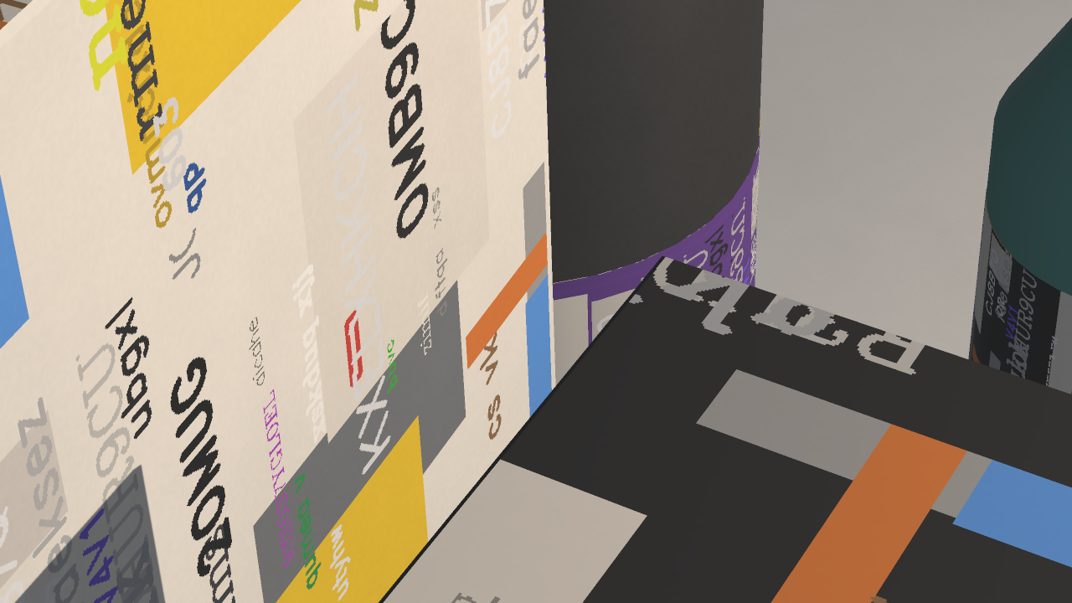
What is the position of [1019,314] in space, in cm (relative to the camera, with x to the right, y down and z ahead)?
(9.5, 0.3, 52.5)

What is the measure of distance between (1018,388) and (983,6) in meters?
0.545

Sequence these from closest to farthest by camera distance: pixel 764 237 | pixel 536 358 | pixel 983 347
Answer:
pixel 536 358 < pixel 983 347 < pixel 764 237

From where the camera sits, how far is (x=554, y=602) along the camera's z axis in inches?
8.73

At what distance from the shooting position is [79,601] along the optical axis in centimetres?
26.8

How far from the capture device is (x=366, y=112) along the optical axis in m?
0.297

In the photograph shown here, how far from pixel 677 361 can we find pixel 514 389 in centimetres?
12.0

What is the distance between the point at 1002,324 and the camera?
1.745 ft

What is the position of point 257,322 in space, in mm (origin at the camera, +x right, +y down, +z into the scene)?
(-30, 2, 287)

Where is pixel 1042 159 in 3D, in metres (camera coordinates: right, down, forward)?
(0.095, -0.027, 0.504)

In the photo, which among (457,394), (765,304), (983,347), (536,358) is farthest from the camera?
(983,347)

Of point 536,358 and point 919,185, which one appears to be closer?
point 536,358

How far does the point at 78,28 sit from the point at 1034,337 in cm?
31.9

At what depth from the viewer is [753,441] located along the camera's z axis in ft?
0.773

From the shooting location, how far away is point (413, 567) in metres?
0.225

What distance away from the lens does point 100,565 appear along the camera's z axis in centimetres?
27.0

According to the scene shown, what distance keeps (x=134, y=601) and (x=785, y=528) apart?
0.270 feet

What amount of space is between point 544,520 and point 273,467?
0.078 metres

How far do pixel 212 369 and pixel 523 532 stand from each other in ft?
0.207

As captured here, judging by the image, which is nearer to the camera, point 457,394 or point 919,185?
point 457,394

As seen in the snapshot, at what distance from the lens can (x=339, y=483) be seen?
0.319 m

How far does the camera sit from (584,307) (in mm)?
446
